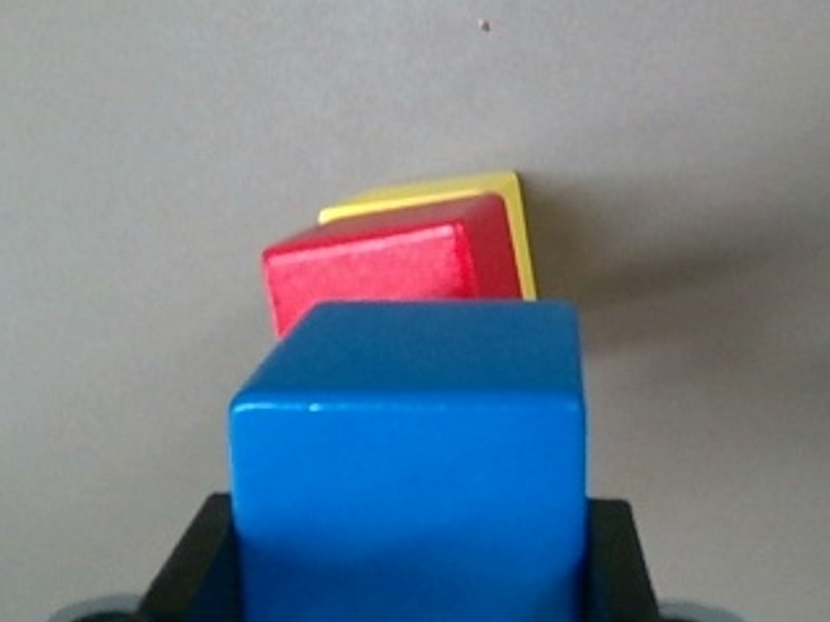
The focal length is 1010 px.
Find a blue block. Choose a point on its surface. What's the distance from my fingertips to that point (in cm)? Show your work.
Where the fingertips would meet: at (424, 555), depth ≈ 16.4 cm
Blue block: at (409, 511), depth ≈ 13.5 cm
Forward = object depth - fingertip depth = 13.5 - 16.4 = -2.9 cm
Right of the fingertips ≈ 0.0 cm
Down from the fingertips ≈ -1.7 cm
Distance = √(forward² + right² + down²) = √((-2.9)² + 0.0² + (-1.7)²) = 3.4 cm
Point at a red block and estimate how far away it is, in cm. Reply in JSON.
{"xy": [394, 271], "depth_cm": 21.5}
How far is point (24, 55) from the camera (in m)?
0.343
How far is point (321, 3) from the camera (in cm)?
32.3
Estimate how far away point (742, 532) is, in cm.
32.0
